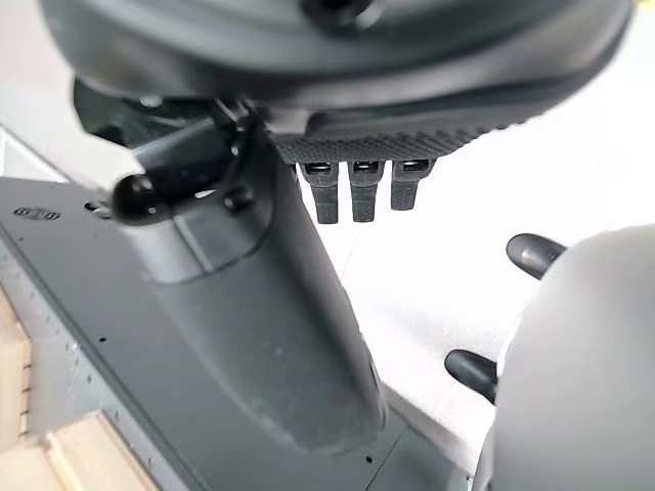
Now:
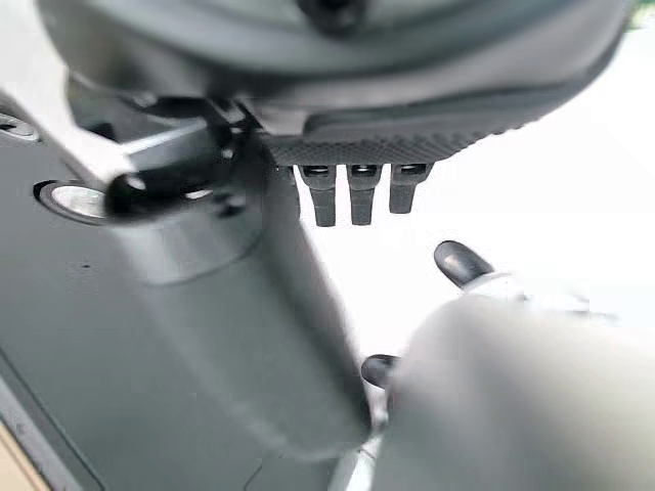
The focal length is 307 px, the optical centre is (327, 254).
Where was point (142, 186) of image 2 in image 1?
on the gripper
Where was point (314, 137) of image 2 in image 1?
on the gripper
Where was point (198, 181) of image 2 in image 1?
on the gripper
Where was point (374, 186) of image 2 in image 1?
on the gripper
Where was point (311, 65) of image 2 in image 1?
on the gripper
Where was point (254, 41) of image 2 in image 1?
on the gripper
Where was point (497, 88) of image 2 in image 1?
on the gripper
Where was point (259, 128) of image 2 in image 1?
on the gripper
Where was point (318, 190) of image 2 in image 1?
on the gripper
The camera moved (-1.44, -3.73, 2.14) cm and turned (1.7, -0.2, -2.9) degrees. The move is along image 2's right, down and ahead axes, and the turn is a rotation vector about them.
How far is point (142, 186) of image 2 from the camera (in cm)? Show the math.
Match in image 1: it moves with the camera, so can't triangulate
Depth ≈ 5.5 cm
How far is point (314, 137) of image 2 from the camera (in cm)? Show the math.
Match in image 1: it moves with the camera, so can't triangulate
Depth ≈ 7.2 cm
